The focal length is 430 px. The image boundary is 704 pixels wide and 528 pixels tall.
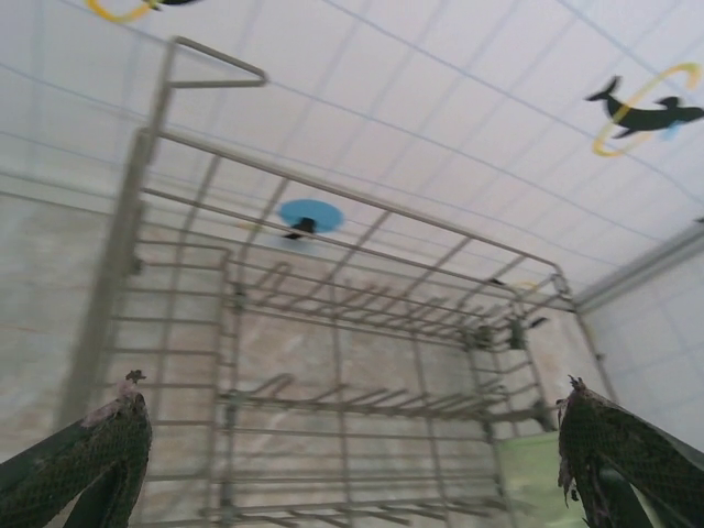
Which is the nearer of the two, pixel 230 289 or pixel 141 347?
pixel 141 347

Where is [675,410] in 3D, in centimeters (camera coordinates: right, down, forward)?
(55.7, 24.7, 72.9)

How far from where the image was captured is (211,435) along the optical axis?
37.9cm

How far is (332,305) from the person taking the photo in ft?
1.76

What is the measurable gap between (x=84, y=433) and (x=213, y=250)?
0.43 m

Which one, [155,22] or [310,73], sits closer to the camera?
[155,22]

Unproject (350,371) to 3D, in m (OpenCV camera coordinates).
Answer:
(0.000, 0.121, 0.498)

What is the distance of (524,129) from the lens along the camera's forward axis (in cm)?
49.9

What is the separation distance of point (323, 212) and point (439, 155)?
16.3 centimetres

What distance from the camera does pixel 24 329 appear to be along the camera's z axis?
0.36 meters

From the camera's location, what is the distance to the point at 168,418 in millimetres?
373

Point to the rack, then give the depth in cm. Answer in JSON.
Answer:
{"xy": [330, 319], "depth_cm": 52.5}

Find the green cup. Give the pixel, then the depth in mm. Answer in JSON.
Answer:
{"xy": [537, 475], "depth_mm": 478}

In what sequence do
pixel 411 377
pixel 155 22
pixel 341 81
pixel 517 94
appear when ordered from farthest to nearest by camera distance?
pixel 411 377, pixel 517 94, pixel 341 81, pixel 155 22

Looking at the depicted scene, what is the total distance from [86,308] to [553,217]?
2.030ft

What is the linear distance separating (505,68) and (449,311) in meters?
0.35

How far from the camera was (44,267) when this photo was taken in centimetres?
39.1

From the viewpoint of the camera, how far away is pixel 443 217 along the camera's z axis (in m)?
0.61

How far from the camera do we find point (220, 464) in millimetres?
375
